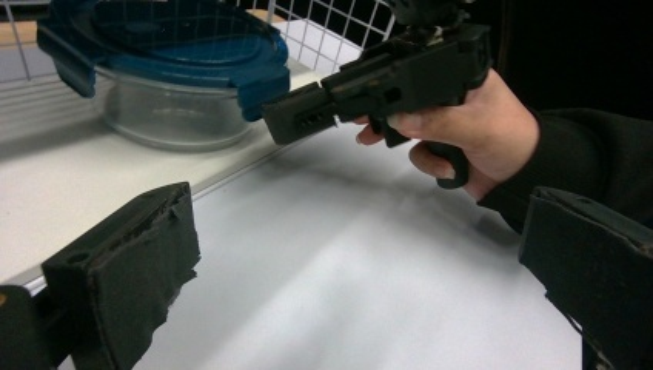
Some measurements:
Report the depth value at the spot at pixel (102, 159). Use mm. 215 millimeters from the camera.
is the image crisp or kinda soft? a bit soft and grainy
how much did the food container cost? can't tell from the photo
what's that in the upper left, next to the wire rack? clear round container with a blue lid
